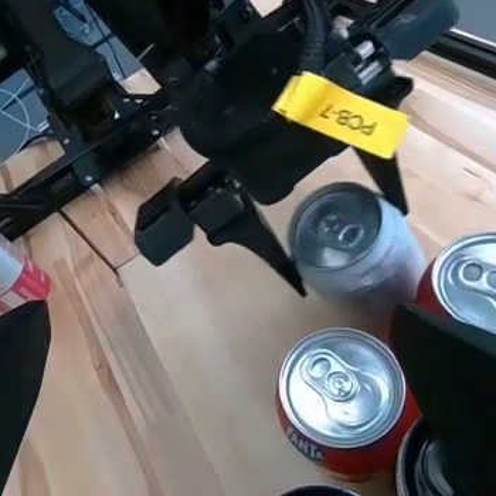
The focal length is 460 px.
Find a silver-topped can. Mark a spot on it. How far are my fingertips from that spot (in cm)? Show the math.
Where the fingertips would meet: at (233, 319), depth ≈ 10.9 cm
Silver-topped can: at (354, 247), depth ≈ 24.7 cm
Ahead = object depth - fingertip depth = 24.7 - 10.9 = 13.8 cm
Right of the fingertips ≈ 7.9 cm
Down from the fingertips ≈ -1.5 cm
Straight-line distance = sqrt(ahead^2 + right^2 + down^2) = sqrt(13.8^2 + 7.9^2 + (-1.5)^2) = 16.0 cm
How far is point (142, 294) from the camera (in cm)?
43.3
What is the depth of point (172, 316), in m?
0.406
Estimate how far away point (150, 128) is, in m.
0.620
